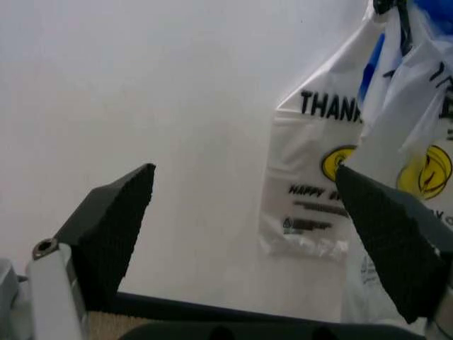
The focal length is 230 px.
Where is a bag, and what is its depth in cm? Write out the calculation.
Location: (316, 124)
Endpoints: (273, 119), (359, 133)
Size in pixels = √((359 − 273)² + (133 − 119)²) = 87 px
True size ≈ 16.4 cm
Depth = focal length × true size / size in pixels = 230 × 16.4 / 87 = 43.4 cm
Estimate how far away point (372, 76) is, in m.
0.409
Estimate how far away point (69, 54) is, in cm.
43.4
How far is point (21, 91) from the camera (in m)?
0.453
